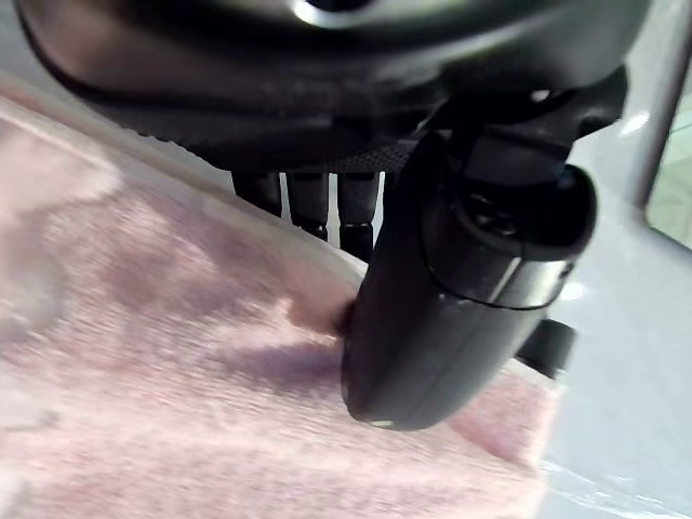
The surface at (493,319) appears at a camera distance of 2.4 inches.
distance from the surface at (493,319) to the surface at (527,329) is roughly 0.4 inches
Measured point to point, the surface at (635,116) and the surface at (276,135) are 11.5 inches apart.
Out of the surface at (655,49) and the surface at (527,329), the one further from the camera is the surface at (655,49).
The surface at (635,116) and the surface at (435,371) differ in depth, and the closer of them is the surface at (435,371).
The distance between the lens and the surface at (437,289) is 2.4 inches.
